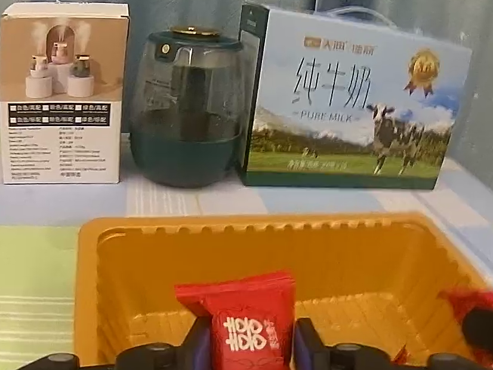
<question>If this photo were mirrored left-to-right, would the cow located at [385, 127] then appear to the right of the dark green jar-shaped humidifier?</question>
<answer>no</answer>
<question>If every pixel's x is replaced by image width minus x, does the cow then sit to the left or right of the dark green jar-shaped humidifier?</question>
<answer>left</answer>
